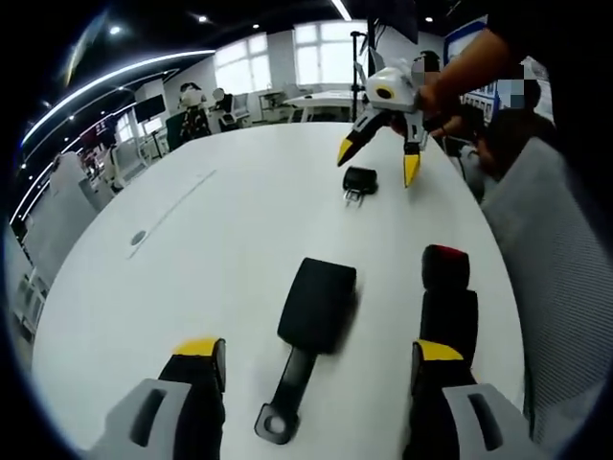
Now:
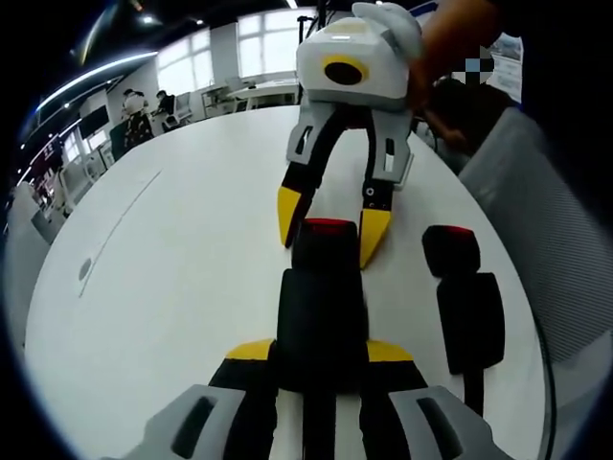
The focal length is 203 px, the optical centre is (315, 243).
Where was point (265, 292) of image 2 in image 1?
[288, 275]
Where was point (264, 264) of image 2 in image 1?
[292, 255]
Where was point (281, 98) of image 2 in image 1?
[337, 109]
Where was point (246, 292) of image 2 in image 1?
[274, 273]
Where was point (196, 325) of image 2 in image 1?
[230, 290]
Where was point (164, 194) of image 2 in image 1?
[219, 189]
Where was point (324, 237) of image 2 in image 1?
moved
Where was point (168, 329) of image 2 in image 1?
[206, 290]
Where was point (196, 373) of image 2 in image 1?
[220, 324]
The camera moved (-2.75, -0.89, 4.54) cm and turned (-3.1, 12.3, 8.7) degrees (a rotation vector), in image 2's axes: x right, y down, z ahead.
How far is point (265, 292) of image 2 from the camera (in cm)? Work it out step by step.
Same point in image 1: (288, 275)
Lens distortion: small
Corrected for the turn = (288, 275) rotated by (3.1, -12.3, -8.7) degrees = (247, 272)
Shift in y = 272 - 292 = -20 px
Pixels from centre = 272 - 243 = 29 px
Depth = (focal length * move down - pixels from centre * move ahead) / shift = (203 * (-0.89) - 29 * 4.54) / (-20) = (-180.67 - 131.66) / (-20) = -312.33 / (-20) = 15.6 cm
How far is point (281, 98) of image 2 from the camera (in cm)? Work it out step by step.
Same point in image 1: (337, 109)
Lens distortion: too large to triangulate
Depth ≈ 245.1 cm
